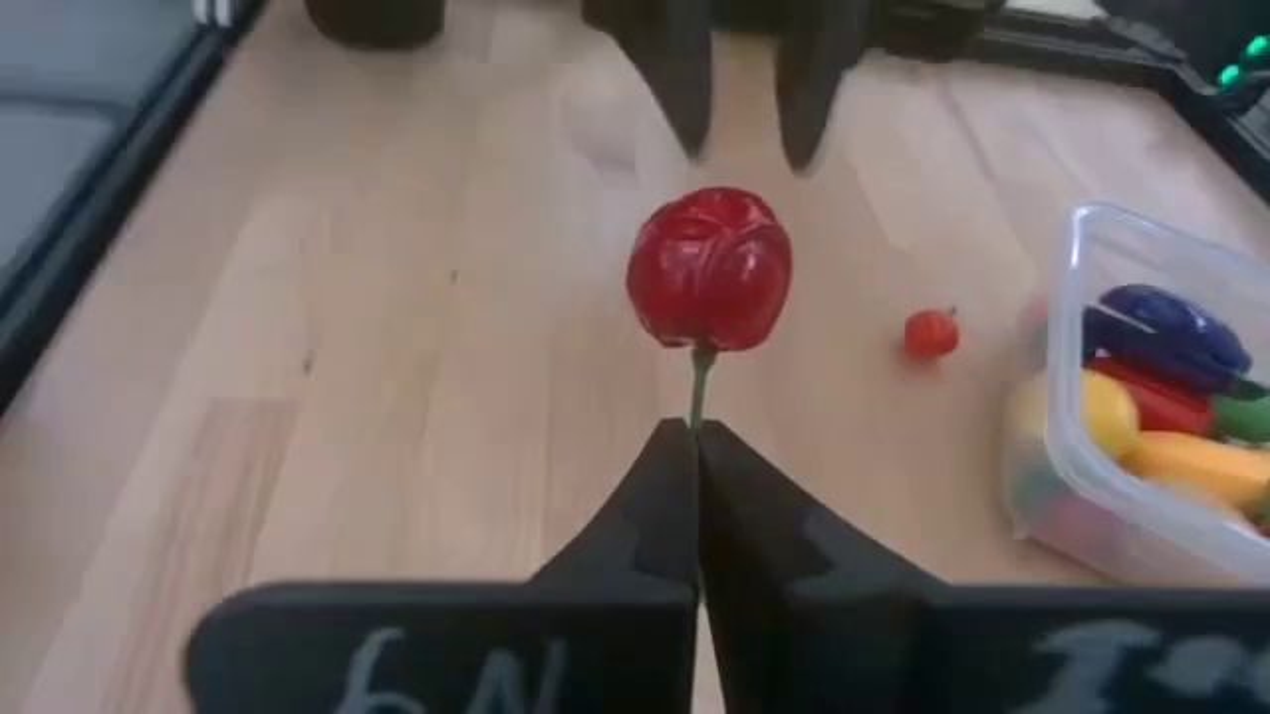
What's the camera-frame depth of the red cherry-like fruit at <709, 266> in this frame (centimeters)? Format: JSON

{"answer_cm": 9.6}

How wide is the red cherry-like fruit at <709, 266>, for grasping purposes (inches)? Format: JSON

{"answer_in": 1.0}

